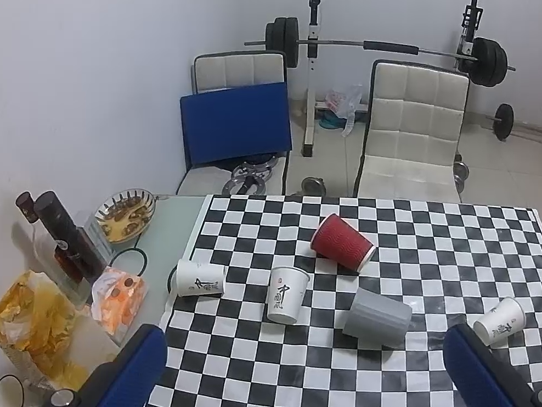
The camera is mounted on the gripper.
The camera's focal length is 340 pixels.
Is the red cup at column 336, row 239 skinnier than 4 in?
A. Yes B. No
A.
Can you confirm whether the white paper cup at column 287, row 286 is narrower than 3 in?
A. Yes B. No
A.
